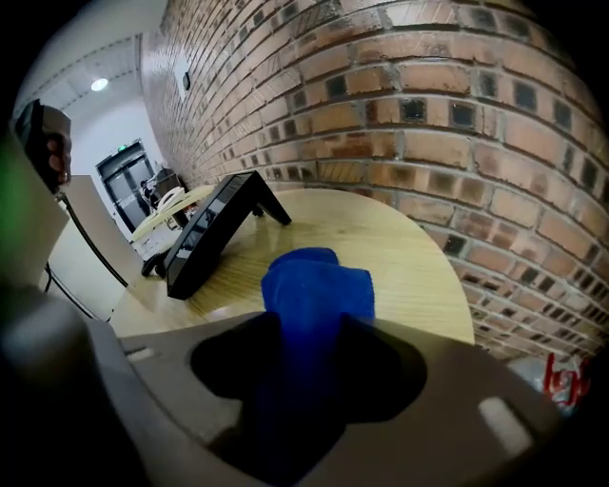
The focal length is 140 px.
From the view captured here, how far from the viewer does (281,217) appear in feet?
0.76

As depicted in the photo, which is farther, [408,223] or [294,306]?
[408,223]

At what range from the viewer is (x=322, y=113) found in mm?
247

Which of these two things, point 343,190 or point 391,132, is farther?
point 343,190

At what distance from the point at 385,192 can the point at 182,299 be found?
39.5 cm

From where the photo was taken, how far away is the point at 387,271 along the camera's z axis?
0.448 feet

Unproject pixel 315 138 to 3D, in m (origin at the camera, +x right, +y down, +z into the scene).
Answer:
(0.023, -0.246, 0.296)

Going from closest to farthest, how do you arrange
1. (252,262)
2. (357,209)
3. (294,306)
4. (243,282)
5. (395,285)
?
(294,306) < (395,285) < (243,282) < (252,262) < (357,209)

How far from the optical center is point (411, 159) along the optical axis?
0.20 m

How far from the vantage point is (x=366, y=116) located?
0.665 ft

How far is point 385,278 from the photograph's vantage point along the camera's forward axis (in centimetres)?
13.1

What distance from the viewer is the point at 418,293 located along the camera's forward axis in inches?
4.31

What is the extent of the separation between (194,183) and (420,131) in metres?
2.06

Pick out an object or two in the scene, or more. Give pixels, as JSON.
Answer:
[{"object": "double door", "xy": [129, 170]}]

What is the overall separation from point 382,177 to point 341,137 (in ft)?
0.40

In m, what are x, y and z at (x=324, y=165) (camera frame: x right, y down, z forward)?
(0.048, -0.190, 0.330)

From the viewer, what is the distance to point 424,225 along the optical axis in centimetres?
25.3

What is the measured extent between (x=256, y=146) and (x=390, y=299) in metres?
0.56
